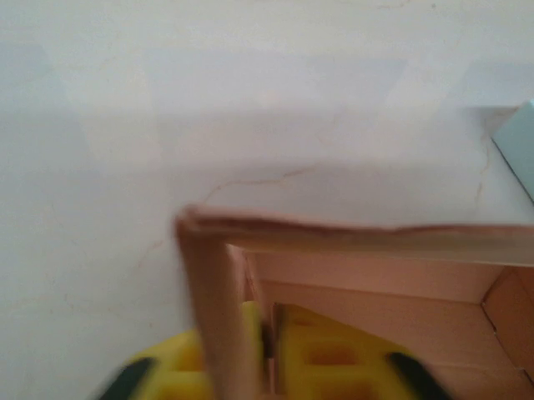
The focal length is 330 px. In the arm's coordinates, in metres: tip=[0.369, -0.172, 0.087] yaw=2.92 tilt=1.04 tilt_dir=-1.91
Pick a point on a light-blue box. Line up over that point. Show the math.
Light-blue box: at (514, 137)
Spot straight below the gripper: (243, 358)
Gap right in the picture: about 0.202 m
Gap up in the picture: about 0.154 m
Picture right, in the arm's axes = (cos(yaw), sin(yaw)) = (cos(2.92), sin(2.92)) = (-0.976, 0.220)
Picture up, in the arm's axes = (-sin(yaw), cos(yaw)) = (-0.220, -0.976)
Move = gap right * picture right + gap up * picture up = 0.202 * (-0.976, 0.220) + 0.154 * (-0.220, -0.976) = (-0.231, -0.106) m
Target = tip + move = (0.369, -0.172) + (-0.231, -0.106) = (0.138, -0.278) m
Distance to move = sqrt((-0.231)^2 + (-0.106)^2) = 0.254 m
Already lined up (within 0.02 m)? 0.254 >= 0.02, so no
